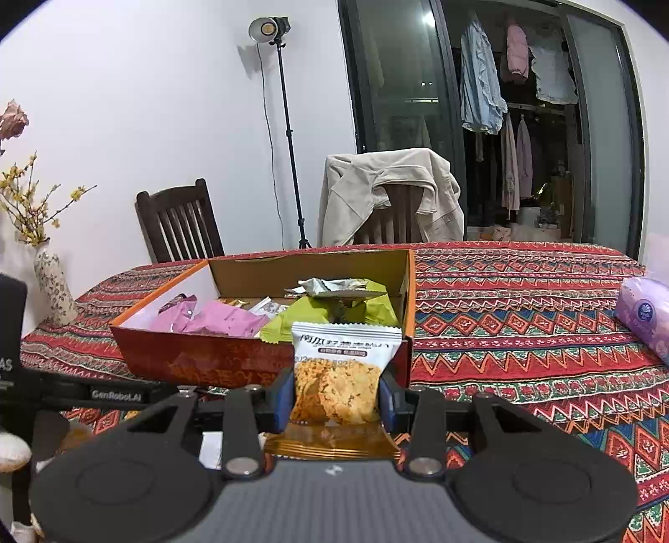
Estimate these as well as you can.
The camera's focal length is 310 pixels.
Of the two, pixel 473,148 and pixel 444,180, which is closest to the camera? pixel 444,180
the camera and pixel 446,67 less than 300 cm apart? yes
What is the true 3D distance from pixel 259,290 to pixel 473,148 (cm)? No need to be exact. Digits only. 296
Measure the straight-line distance from pixel 446,67 to pixel 530,232. [cm] No need to be exact. Digits only. 220
If you measured straight from pixel 451,301 to pixel 188,62 with a ruler, what would you get (cm)? No need to be exact. Digits only. 146
Need depth of pixel 530,232 from the camera. [cm] No need to be exact. Digits only. 293
Estimate the camera's range to pixel 188,62. [cm] No need to be exact. Digits only. 96
